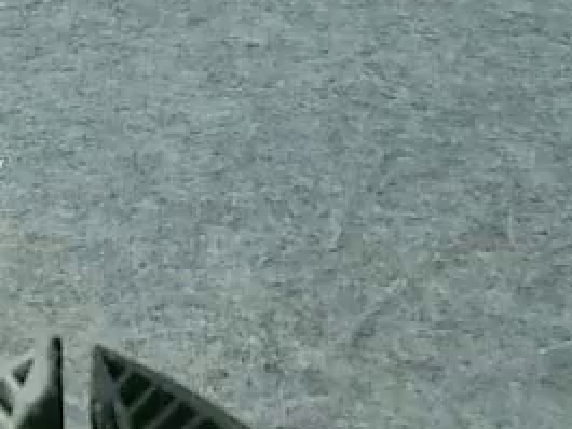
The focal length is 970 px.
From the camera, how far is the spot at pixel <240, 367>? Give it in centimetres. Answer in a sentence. Along the camera's viewing axis, the spot at pixel <240, 367> is 27.7 centimetres out.
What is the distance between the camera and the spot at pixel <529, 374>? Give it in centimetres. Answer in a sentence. The range from the camera to the spot at pixel <529, 374> is 28.0 centimetres.
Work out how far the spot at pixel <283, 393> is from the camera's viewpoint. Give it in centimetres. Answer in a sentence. The distance between the lens and the spot at pixel <283, 393> is 27.0 centimetres.
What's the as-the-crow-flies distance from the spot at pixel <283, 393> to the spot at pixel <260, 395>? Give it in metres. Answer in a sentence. Taking depth into account, the spot at pixel <283, 393> and the spot at pixel <260, 395> are 0.007 metres apart.
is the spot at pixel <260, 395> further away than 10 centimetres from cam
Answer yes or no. Yes
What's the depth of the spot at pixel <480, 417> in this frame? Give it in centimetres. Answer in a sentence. The depth of the spot at pixel <480, 417> is 26.9 centimetres.
